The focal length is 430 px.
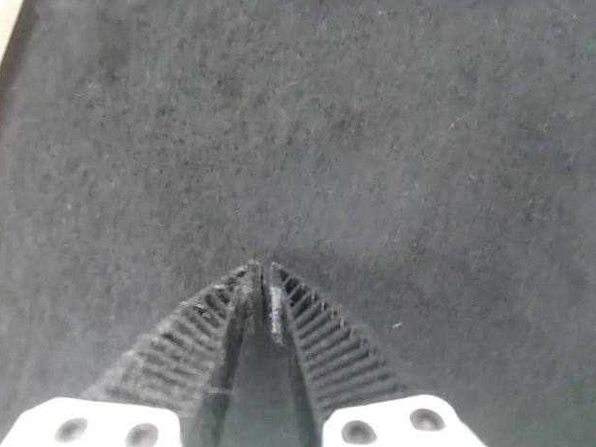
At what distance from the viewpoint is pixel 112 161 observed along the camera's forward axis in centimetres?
12.6

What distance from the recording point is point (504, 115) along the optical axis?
14.4 cm

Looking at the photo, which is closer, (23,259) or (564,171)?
(23,259)

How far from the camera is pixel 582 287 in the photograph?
14.6 cm

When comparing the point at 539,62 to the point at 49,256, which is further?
the point at 539,62

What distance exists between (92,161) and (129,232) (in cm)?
2.3

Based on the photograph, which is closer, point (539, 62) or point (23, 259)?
point (23, 259)

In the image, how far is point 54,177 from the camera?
0.405ft

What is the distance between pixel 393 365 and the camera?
89 mm

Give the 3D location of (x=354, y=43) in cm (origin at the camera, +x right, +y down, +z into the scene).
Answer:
(1.8, -5.7, 13.7)

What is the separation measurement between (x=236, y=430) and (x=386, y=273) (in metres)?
0.065

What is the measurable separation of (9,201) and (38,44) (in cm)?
4.6

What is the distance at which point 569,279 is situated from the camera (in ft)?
0.477

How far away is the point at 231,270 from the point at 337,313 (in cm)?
4.0

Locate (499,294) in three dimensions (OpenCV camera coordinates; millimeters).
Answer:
(65, 23, 142)

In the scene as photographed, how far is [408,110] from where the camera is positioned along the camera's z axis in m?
0.139

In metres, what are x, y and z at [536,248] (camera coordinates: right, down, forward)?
(0.078, 0.008, 0.144)

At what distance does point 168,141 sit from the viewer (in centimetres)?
12.8

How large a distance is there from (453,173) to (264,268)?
0.222 ft

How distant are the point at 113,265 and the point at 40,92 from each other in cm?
5.4

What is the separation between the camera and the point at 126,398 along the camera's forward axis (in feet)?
0.261
